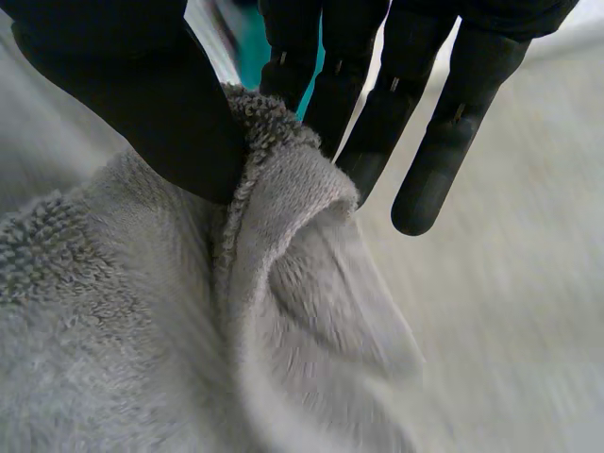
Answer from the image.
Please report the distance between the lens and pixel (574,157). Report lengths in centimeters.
Pixel (574,157) has a depth from the camera of 64.9 centimetres.
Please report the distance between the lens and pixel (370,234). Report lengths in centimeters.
Pixel (370,234) has a depth from the camera of 73.9 centimetres.
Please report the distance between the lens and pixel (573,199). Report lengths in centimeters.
Pixel (573,199) has a depth from the camera of 61.4 centimetres.
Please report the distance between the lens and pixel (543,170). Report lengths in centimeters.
Pixel (543,170) has a depth from the camera of 66.2 centimetres.
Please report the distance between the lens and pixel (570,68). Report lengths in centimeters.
Pixel (570,68) has a depth from the camera of 73.8 centimetres.
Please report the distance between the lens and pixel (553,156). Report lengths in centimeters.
Pixel (553,156) has a depth from the camera of 66.7 centimetres.
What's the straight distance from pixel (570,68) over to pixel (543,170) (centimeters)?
The Euclidean distance from pixel (570,68) to pixel (543,170) measures 25.2 centimetres.
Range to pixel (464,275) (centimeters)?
In camera coordinates, pixel (464,275) has a depth of 62.4 centimetres.
